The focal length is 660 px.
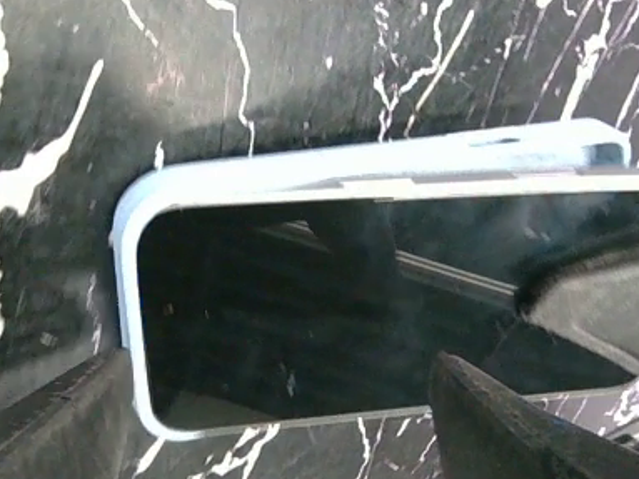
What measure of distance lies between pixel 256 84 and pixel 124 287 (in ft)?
0.18

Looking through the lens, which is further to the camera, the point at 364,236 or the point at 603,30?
the point at 603,30

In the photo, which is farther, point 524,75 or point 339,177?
point 524,75

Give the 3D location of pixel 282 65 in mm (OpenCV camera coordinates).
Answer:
(-8, -39, 152)

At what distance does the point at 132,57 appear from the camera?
0.426 ft

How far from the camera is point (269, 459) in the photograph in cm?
22.2

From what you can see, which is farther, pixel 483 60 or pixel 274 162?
pixel 483 60

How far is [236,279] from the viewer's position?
153mm

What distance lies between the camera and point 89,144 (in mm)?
133

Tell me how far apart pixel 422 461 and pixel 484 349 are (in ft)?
0.42

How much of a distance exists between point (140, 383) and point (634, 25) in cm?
19.6

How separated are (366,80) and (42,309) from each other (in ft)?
0.31

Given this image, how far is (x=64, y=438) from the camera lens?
4.07 inches

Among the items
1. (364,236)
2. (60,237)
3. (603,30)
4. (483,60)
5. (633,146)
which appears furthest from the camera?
(633,146)

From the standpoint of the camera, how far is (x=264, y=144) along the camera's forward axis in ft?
0.52

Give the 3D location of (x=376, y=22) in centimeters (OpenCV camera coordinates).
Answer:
(1.3, -5.2, 16.2)

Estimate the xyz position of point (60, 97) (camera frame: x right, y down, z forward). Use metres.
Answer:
(-0.050, -0.027, 0.125)

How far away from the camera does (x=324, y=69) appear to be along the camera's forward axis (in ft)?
0.52

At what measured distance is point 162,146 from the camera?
143mm

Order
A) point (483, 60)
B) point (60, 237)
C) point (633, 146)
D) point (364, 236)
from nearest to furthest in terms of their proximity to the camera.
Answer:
point (60, 237) < point (364, 236) < point (483, 60) < point (633, 146)

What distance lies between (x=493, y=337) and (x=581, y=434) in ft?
0.30

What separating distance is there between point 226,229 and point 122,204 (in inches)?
0.90

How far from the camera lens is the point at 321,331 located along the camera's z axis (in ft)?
0.56
